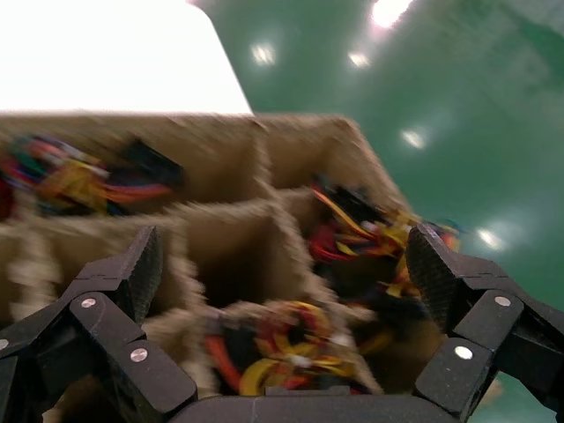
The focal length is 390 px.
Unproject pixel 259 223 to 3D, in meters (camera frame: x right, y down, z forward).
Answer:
(-0.019, 0.010, 0.319)

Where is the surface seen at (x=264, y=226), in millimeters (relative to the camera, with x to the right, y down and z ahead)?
(-15, 13, 327)

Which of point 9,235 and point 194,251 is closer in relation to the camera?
point 9,235

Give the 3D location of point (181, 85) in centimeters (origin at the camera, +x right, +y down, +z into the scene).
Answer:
(-19.5, -24.1, 72.7)

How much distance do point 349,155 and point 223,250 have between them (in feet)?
0.495

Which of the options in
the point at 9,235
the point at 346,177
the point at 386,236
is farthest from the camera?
the point at 346,177

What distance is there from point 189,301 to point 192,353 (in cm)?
3.3

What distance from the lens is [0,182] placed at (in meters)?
0.255

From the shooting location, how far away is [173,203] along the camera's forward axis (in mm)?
345

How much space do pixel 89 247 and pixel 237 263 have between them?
140mm

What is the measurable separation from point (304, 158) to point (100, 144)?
191 millimetres

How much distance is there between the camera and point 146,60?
2.421 feet

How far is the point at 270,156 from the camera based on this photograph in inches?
14.60

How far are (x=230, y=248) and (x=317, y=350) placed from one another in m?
0.119

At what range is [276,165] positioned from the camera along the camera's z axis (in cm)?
38.2

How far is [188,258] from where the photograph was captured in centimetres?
32.3

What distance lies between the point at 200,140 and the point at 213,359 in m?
0.184

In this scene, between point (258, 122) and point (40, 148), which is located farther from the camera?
point (258, 122)

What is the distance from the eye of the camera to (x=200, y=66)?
78.2cm

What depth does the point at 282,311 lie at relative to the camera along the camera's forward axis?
0.268 m

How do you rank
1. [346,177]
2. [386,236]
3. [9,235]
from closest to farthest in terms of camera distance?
[9,235] < [386,236] < [346,177]

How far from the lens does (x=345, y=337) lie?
0.265 metres
